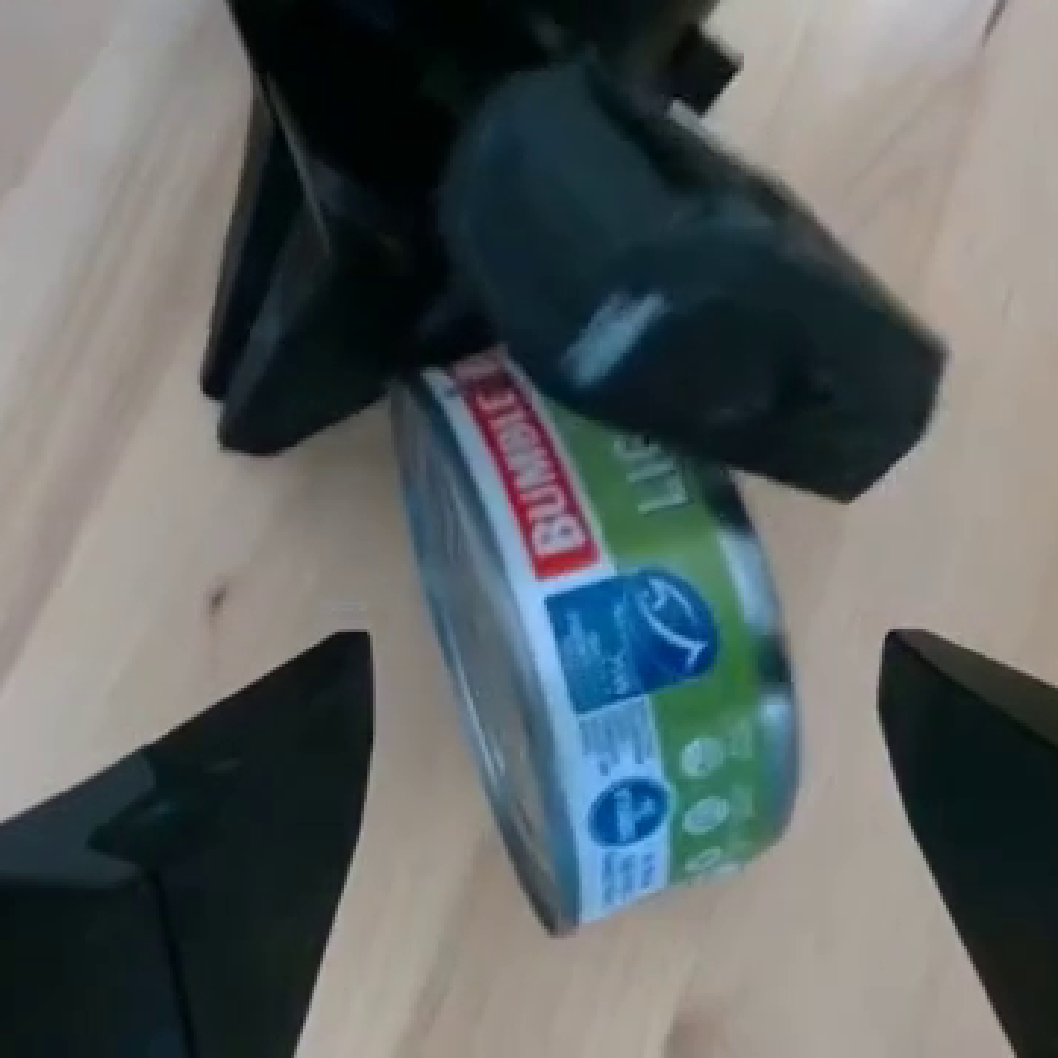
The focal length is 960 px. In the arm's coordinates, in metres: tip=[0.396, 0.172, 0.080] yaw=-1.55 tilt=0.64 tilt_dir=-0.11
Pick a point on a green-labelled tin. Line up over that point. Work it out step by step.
Green-labelled tin: pixel (595, 562)
Spot straight below the gripper: (621, 690)
Offset right in the image ≈ -0.003 m
Offset up in the image ≈ 0.014 m
Image right, in the arm's axes = (cos(yaw), sin(yaw)) = (cos(-1.55), sin(-1.55)) = (0.021, -1.000)
Image up, in the arm's axes = (-sin(yaw), cos(yaw)) = (1.000, 0.021)
Move = offset right × image right + offset up × image up = -0.003 × (0.021, -1.000) + 0.014 × (1.000, 0.021) = (0.014, 0.003) m
Target = tip + move = (0.396, 0.172) + (0.014, 0.003) = (0.410, 0.175) m
Length of the move = √(0.014² + 0.003²) = 0.014 m
Lined up to begin with (within 0.02 m)? 0.014 < 0.02, so yes
